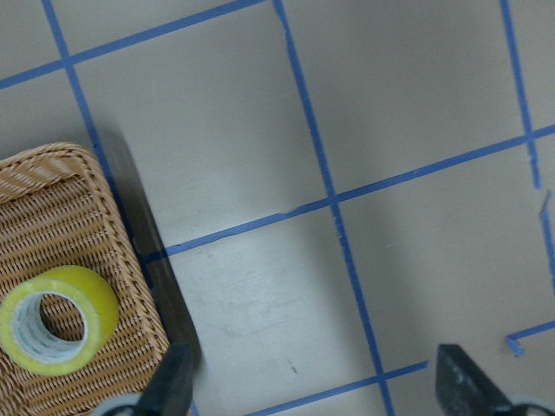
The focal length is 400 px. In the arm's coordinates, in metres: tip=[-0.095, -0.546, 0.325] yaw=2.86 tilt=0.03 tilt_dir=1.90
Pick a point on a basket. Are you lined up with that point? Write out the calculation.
Basket: pixel (61, 220)
Going straight down, the gripper lands at: (285, 221)
Offset right in the picture ≈ -0.262 m
Offset up in the picture ≈ 0.005 m
Picture right, in the arm's axes = (cos(yaw), sin(yaw)) = (cos(2.86), sin(2.86)) = (-0.961, 0.278)
Picture up, in the arm's axes = (-sin(yaw), cos(yaw)) = (-0.278, -0.961)
Move = offset right * picture right + offset up * picture up = -0.262 * (-0.961, 0.278) + 0.005 * (-0.278, -0.961) = (0.250, -0.078) m
New position = tip + move = (-0.095, -0.546) + (0.250, -0.078) = (0.155, -0.624) m
Length of the move = sqrt(0.250^2 + (-0.078)^2) = 0.262 m
Lined up (within 0.02 m)? 0.262 >= 0.02, so no
